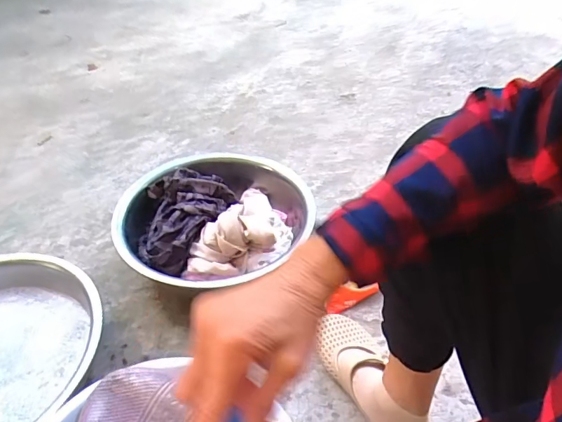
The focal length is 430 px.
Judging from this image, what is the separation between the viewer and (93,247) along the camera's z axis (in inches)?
36.38

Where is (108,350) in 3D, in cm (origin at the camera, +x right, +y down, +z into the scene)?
(-29.1, 23.6, 73.4)

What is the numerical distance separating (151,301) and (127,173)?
0.468 m

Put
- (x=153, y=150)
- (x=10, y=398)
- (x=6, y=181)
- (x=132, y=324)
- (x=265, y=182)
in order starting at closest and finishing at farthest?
1. (x=10, y=398)
2. (x=132, y=324)
3. (x=265, y=182)
4. (x=6, y=181)
5. (x=153, y=150)

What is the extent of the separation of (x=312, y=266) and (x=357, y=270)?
0.033 metres

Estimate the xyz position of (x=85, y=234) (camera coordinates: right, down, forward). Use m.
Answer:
(-0.430, 0.052, 0.958)

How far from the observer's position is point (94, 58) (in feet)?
5.943

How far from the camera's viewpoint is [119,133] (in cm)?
131.8

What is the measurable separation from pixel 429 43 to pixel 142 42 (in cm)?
124.2

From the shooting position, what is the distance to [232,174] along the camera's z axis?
1.000 m

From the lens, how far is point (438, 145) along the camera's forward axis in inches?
12.67

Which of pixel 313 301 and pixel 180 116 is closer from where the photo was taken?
pixel 313 301

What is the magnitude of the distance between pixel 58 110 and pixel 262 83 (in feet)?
2.301

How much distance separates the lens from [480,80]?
1623mm

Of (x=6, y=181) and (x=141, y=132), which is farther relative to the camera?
(x=141, y=132)

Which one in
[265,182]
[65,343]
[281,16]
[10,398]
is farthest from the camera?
[281,16]

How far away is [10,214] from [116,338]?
478 millimetres

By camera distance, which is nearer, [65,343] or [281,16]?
[65,343]

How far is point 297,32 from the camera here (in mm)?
2097

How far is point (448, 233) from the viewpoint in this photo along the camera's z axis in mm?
335

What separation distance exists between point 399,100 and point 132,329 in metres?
1.151

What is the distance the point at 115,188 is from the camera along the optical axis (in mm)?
1099

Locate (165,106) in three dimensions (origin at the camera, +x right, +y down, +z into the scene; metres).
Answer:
(-0.370, -0.336, 1.393)
